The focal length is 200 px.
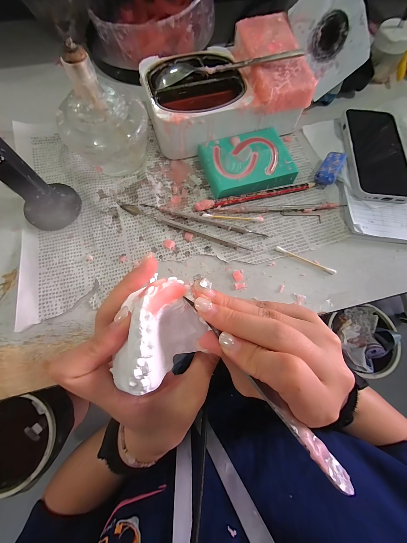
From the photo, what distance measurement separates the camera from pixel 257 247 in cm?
23.1

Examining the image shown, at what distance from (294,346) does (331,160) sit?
0.850 ft

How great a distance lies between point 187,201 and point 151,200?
45 millimetres

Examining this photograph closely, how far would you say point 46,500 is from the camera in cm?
21.5

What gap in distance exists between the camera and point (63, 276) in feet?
0.690

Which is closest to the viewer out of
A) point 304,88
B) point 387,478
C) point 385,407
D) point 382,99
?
point 387,478

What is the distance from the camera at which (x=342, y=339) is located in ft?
2.502

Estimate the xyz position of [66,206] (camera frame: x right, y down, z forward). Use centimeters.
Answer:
(-16.0, -7.6, 22.8)

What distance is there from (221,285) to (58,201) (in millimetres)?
211

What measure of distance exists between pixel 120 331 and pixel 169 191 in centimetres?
19.2

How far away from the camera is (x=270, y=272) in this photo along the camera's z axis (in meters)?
0.221

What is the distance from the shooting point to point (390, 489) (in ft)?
0.548

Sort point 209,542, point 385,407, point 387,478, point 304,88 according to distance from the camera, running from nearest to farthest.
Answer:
point 209,542 < point 387,478 < point 304,88 < point 385,407

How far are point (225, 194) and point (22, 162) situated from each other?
20.2cm

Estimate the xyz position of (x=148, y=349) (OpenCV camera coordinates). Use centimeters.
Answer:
(-3.0, 4.3, 10.7)

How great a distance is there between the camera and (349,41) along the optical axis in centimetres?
24.8

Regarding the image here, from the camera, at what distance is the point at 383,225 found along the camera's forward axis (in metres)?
0.236

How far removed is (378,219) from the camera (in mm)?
239

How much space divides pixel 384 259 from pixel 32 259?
1.325 feet

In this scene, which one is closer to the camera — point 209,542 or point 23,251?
point 209,542

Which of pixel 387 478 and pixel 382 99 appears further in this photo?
pixel 382 99

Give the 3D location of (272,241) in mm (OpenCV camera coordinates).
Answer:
(83, -35, 233)
